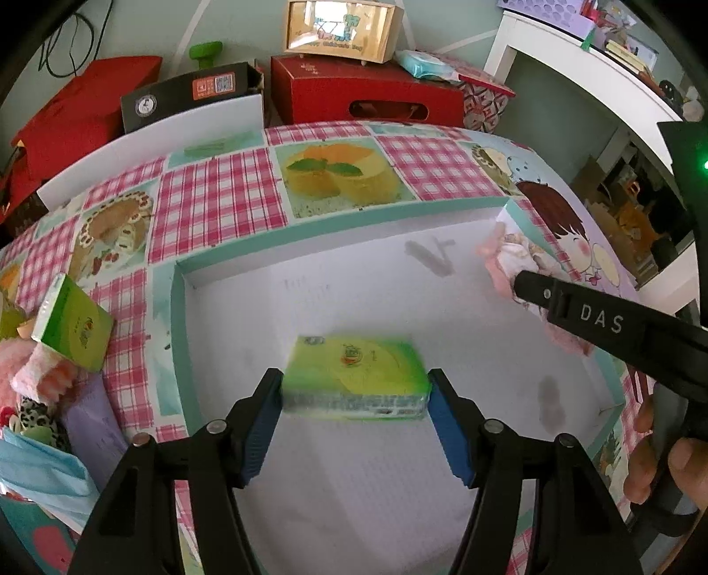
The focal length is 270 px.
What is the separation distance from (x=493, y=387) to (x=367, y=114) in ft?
1.336

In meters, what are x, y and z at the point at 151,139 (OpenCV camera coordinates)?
(-0.259, -0.212, 0.229)

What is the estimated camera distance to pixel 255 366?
0.479ft

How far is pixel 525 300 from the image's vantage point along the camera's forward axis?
14.1cm

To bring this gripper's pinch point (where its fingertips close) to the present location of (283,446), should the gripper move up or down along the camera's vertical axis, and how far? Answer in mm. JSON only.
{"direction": "down", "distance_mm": 41}

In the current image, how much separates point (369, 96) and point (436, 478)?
1.532 feet

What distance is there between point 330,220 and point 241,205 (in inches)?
3.48

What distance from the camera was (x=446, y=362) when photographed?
0.531 ft

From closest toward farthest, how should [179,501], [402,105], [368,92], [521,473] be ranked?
[521,473]
[179,501]
[368,92]
[402,105]

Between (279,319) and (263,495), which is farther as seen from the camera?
(279,319)

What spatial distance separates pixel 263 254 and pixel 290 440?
11.4 cm

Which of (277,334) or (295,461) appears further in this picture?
(277,334)

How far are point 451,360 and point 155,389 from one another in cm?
18.9

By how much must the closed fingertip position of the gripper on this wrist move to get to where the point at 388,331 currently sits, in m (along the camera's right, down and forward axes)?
(0.022, -0.018, 0.036)

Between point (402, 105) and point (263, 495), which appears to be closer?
point (263, 495)

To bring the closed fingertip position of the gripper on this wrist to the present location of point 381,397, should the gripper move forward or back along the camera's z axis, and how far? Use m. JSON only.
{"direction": "back", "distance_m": 0.036}

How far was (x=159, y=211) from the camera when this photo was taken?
0.192m

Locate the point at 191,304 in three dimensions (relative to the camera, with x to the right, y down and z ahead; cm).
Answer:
(-10.4, 0.0, 15.4)

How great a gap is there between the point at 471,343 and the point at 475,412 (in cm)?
9.7

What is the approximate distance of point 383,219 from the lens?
0.607 ft

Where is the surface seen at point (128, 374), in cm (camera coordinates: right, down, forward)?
(-14.9, 4.7, 13.0)

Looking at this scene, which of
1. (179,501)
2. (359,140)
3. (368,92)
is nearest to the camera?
(179,501)

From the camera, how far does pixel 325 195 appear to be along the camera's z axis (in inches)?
8.54

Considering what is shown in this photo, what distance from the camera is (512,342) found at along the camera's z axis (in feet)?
0.571

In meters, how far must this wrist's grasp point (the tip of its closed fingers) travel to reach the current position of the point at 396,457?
0.056

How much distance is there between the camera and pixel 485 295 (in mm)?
189

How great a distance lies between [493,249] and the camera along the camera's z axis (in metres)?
0.163
